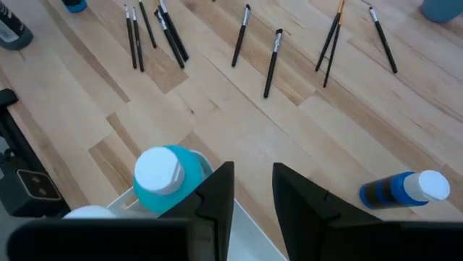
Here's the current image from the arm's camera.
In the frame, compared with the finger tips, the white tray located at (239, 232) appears lower.
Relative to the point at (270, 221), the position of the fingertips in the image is higher.
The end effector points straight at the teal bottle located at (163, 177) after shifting 5.2 cm to the left and 2.0 cm down.
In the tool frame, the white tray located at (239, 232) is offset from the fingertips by 0.3 cm to the left, 15.6 cm down and 12.5 cm forward.
